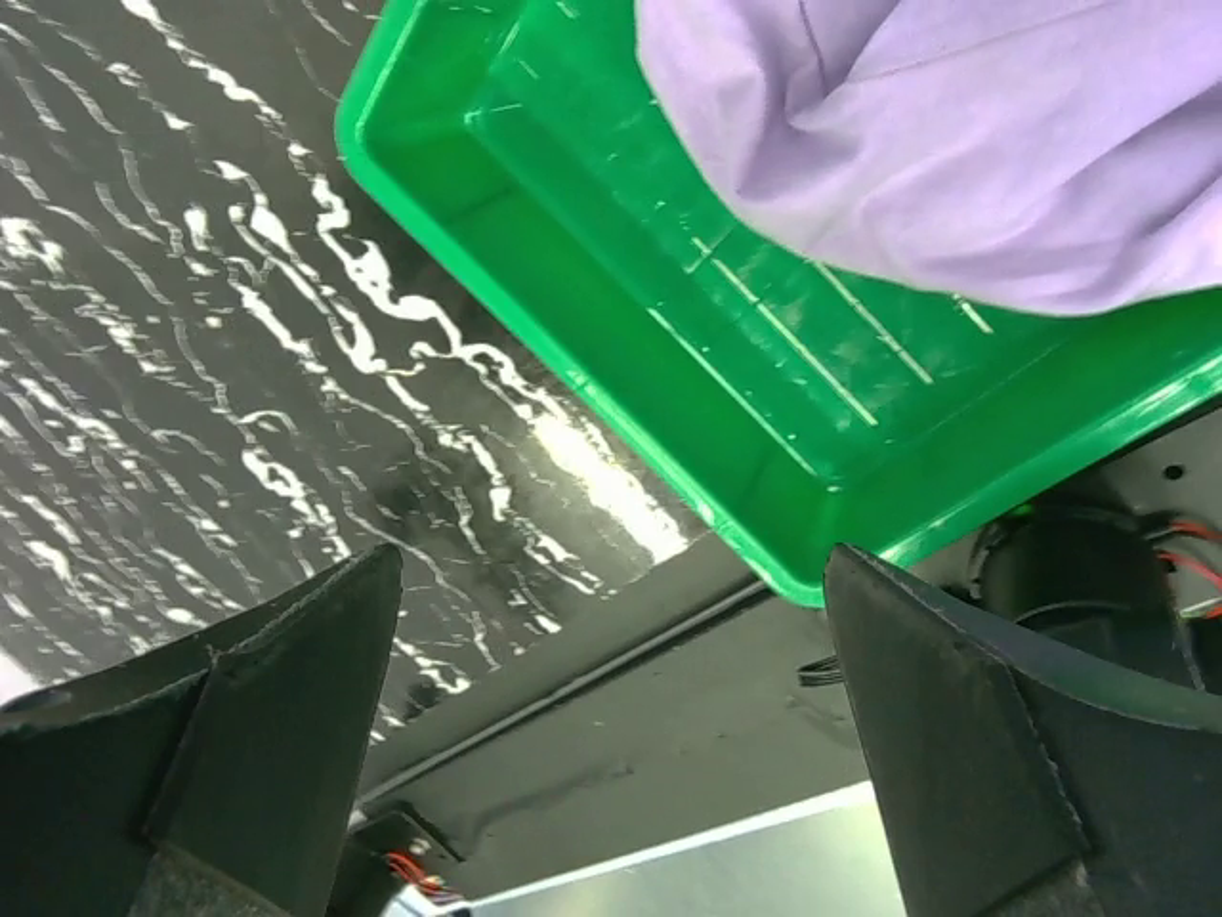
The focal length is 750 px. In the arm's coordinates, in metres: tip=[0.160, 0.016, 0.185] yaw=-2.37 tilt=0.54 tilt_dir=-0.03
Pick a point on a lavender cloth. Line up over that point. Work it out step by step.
Lavender cloth: at (1016, 153)
Where the gripper would land: (788, 319)
Error right in the picture ≈ 0.065 m
Error up in the picture ≈ 0.068 m
Picture right, in the arm's axes = (cos(yaw), sin(yaw)) = (cos(-2.37), sin(-2.37)) = (-0.717, -0.697)
Picture up, in the arm's axes = (-sin(yaw), cos(yaw)) = (0.697, -0.717)
Move = error right × picture right + error up × picture up = 0.065 × (-0.717, -0.697) + 0.068 × (0.697, -0.717) = (0.001, -0.094) m
New position = tip + move = (0.160, 0.016) + (0.001, -0.094) = (0.161, -0.078) m
Distance to move = √(0.001² + (-0.094)²) = 0.094 m
Lined up before moving (within 0.02 m)? 0.094 ≥ 0.02, so no
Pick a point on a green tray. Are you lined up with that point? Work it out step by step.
Green tray: at (821, 405)
Where the gripper would land: (788, 319)
Error right in the picture ≈ 0.017 m
Error up in the picture ≈ -0.034 m
Picture right, in the arm's axes = (cos(yaw), sin(yaw)) = (cos(-2.37), sin(-2.37)) = (-0.717, -0.697)
Picture up, in the arm's axes = (-sin(yaw), cos(yaw)) = (0.697, -0.717)
Move = error right × picture right + error up × picture up = 0.017 × (-0.717, -0.697) + (-0.034) × (0.697, -0.717) = (-0.036, 0.013) m
New position = tip + move = (0.160, 0.016) + (-0.036, 0.013) = (0.124, 0.029) m
Distance to move = √((-0.036)² + 0.013²) = 0.038 m
Lined up (within 0.02 m)? 0.038 ≥ 0.02, so no
